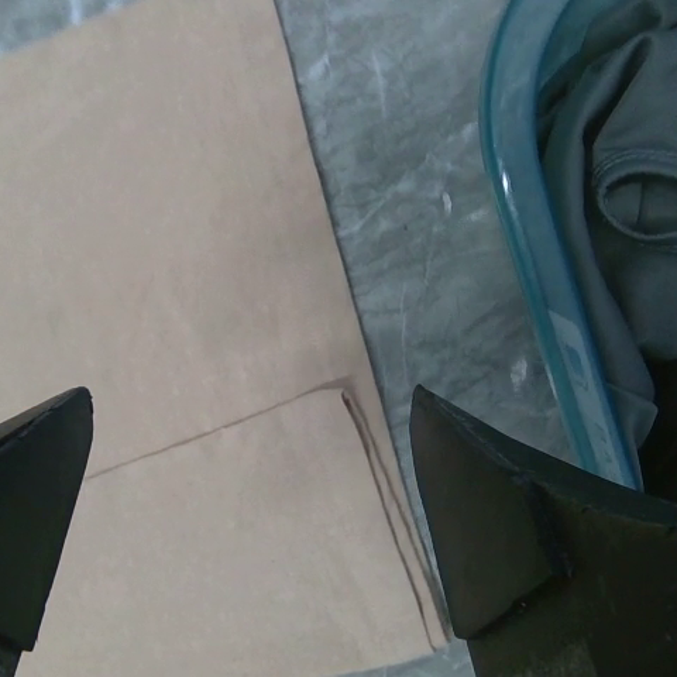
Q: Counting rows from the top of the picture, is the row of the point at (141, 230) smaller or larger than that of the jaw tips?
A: smaller
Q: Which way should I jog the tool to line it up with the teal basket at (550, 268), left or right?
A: right
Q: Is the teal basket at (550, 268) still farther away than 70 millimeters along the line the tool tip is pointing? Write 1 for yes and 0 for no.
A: 0
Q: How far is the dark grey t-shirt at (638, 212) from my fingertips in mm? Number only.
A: 150
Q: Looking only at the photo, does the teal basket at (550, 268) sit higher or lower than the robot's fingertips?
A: higher
